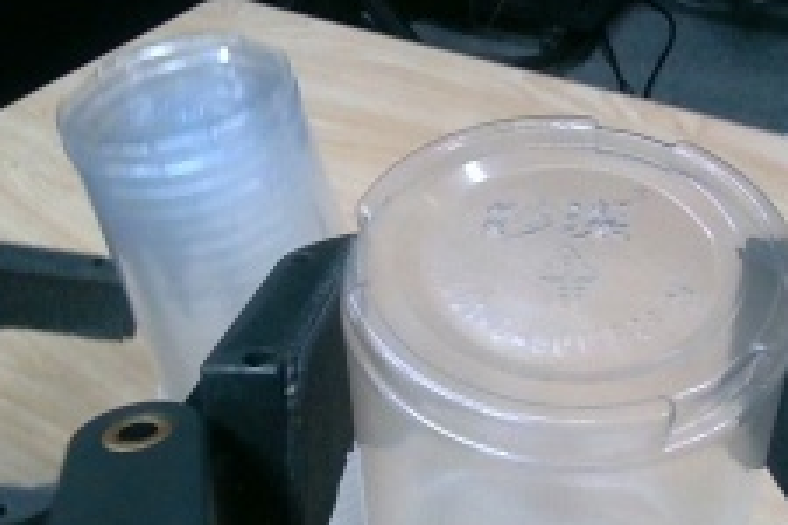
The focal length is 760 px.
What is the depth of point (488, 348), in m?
0.076
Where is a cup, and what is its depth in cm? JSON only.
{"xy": [572, 288], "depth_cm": 8.1}
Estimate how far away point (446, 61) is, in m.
0.541
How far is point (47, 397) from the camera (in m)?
0.340
